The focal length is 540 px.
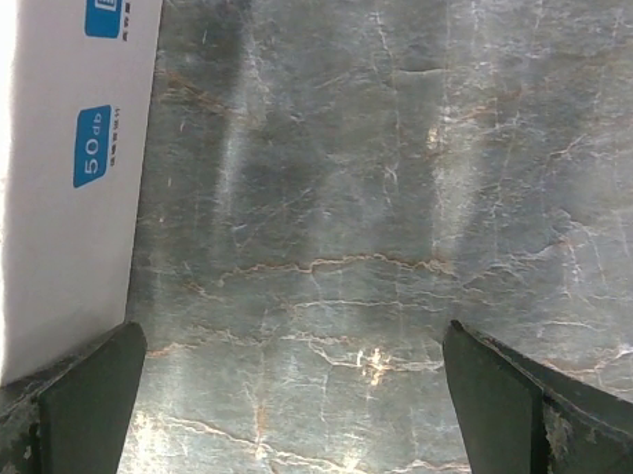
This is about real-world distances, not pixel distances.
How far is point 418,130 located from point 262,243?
5.1cm

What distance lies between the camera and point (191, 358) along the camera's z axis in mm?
162

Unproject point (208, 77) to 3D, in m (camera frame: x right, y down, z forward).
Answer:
(-0.027, -0.040, 0.137)

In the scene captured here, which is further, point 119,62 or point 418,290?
point 418,290

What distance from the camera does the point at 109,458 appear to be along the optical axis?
120mm

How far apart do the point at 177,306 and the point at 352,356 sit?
0.176 ft

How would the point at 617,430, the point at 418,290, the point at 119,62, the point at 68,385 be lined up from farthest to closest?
the point at 418,290, the point at 119,62, the point at 68,385, the point at 617,430

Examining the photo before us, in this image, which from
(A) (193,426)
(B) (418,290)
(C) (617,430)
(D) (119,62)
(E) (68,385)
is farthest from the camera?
(A) (193,426)

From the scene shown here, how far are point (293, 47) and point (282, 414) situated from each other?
107 millimetres

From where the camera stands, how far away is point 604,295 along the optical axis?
0.146 metres

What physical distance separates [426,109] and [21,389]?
0.108 meters

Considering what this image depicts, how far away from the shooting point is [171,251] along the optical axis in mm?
152

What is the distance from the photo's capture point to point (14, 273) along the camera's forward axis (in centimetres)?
10.0

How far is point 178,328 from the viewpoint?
6.28 inches

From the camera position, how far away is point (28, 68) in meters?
0.092

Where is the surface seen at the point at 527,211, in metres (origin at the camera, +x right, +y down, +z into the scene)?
(0.054, -0.006, 0.141)

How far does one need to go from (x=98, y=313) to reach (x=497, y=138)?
112mm

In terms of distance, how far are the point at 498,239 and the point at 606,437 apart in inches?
2.98

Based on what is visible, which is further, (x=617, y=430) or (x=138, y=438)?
(x=138, y=438)

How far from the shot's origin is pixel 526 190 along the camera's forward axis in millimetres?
139

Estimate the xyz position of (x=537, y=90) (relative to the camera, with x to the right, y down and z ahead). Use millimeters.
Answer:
(53, -35, 132)

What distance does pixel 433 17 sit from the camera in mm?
129

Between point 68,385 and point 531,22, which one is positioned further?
point 531,22
